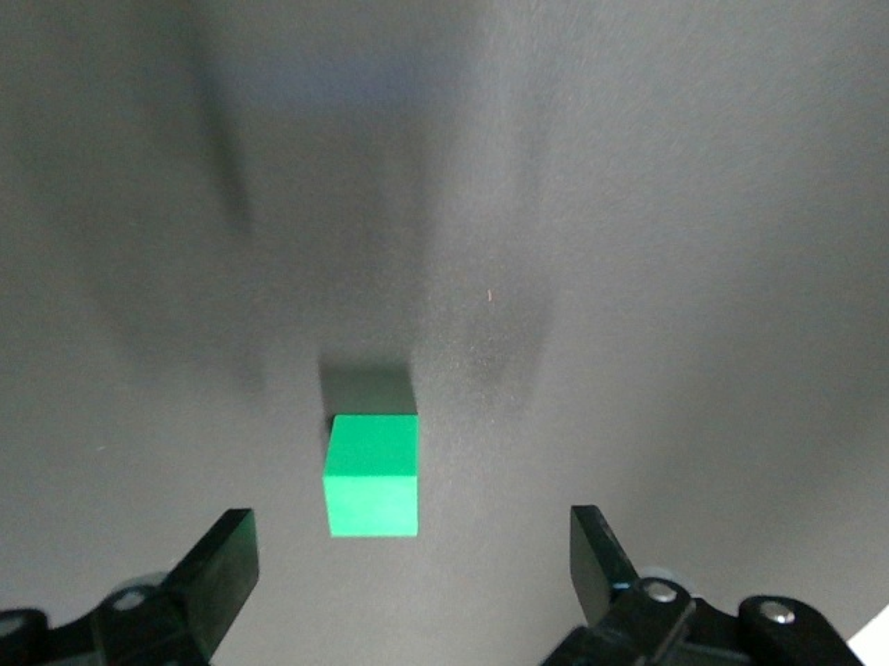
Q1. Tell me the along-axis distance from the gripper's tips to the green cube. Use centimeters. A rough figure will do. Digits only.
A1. 3

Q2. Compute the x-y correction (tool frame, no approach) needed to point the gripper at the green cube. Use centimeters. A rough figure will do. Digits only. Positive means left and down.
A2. 2, 0

